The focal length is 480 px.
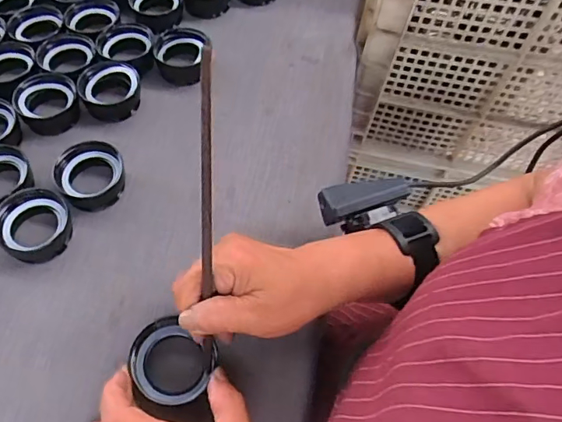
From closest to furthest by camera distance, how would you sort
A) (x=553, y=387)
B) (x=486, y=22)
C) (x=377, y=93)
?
(x=553, y=387) → (x=486, y=22) → (x=377, y=93)

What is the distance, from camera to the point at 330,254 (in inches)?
14.24

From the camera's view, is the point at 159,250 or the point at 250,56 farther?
the point at 250,56

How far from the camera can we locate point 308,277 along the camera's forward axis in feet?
1.100

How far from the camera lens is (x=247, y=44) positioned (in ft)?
2.017

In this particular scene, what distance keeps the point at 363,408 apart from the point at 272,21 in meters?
0.508

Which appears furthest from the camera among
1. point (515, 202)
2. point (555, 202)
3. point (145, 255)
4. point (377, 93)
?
point (377, 93)

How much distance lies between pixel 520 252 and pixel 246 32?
0.467 metres

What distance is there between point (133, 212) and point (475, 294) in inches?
12.73

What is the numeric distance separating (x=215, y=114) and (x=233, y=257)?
28.3 cm

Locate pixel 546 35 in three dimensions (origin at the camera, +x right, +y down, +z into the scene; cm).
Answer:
(33.3, -22.5, 67.5)

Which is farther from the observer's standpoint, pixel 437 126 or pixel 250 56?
pixel 437 126

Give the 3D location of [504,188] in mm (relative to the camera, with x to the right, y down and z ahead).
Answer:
(173, -18, 413)

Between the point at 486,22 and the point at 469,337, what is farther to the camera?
the point at 486,22

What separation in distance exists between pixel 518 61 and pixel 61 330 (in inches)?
26.60

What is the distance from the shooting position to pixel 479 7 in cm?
66.1

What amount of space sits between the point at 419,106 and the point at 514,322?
0.635 metres

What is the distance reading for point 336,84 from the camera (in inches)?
23.69

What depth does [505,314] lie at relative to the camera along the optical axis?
0.824ft

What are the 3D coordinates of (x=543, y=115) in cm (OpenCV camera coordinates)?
(38.6, -14.3, 79.1)

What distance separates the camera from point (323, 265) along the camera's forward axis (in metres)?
0.348

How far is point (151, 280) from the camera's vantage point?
423mm

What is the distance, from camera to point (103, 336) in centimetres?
38.7
